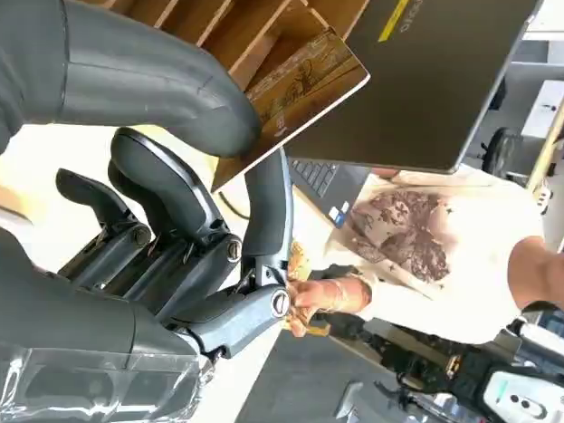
Operator: Tell me the distance from the viewpoint to the surface at [397, 221]. No need to be exact. Write numbers in words.
Robot: ninety-five centimetres
Operator: The surface at [511, 301] vs the surface at [302, 215]: is the first one nearer the camera? Answer yes or no.
Robot: no
Operator: Which one is closer up, the surface at [508, 216] or the surface at [228, 197]?
Robot: the surface at [228, 197]
